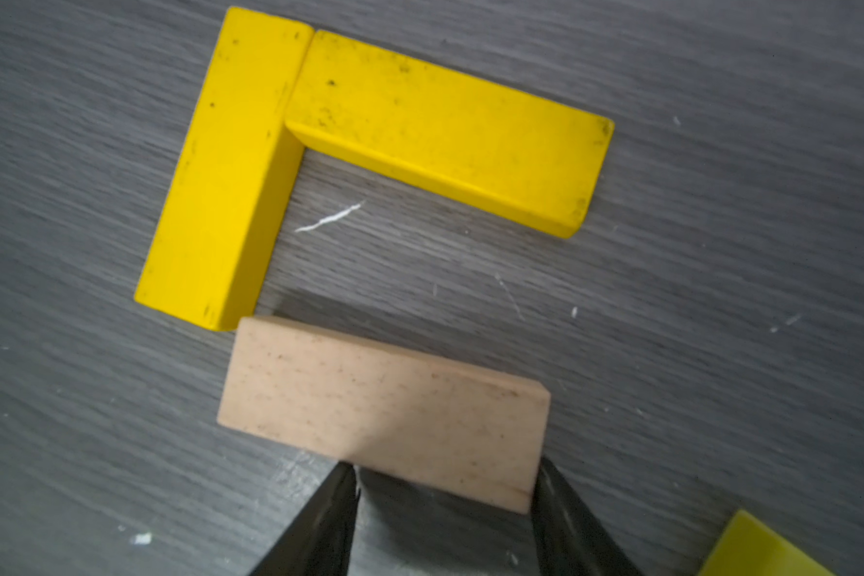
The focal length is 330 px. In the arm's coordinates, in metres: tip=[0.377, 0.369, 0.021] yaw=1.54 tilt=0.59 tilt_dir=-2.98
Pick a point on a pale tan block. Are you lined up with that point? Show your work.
Pale tan block: pixel (383, 406)
Going straight down, the gripper lands at: (452, 473)
Gap right in the picture ≈ -0.018 m
Gap up in the picture ≈ 0.019 m
Picture right, in the arm's axes = (cos(yaw), sin(yaw)) = (cos(1.54), sin(1.54)) = (0.031, 1.000)
Picture up, in the arm's axes = (-sin(yaw), cos(yaw)) = (-1.000, 0.031)
Move = gap right × picture right + gap up × picture up = -0.018 × (0.031, 1.000) + 0.019 × (-1.000, 0.031) = (-0.020, -0.017) m
Goal = tip + move = (0.377, 0.369) + (-0.020, -0.017) = (0.357, 0.352) m
Length of the move = √((-0.020)² + (-0.017)²) = 0.026 m
Lined up (within 0.02 m)? 0.026 ≥ 0.02, so no
